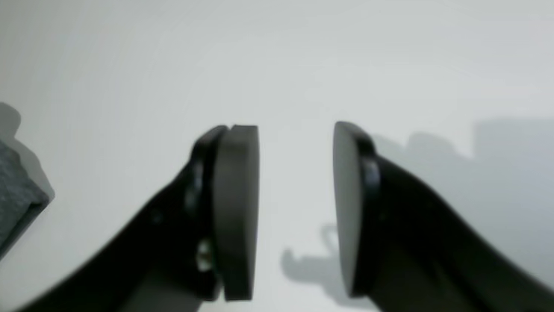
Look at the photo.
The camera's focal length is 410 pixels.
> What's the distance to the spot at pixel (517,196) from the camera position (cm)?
Estimated at 18.7 cm.
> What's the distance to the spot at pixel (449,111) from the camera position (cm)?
Roughly 20.6 cm from the viewpoint.
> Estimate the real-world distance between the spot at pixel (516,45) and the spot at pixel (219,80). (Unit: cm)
Roughly 16.4 cm in a straight line.
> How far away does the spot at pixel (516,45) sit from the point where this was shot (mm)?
204 mm.
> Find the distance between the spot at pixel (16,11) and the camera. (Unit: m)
Its depth is about 0.320 m.
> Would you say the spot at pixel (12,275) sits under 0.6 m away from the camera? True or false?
True.
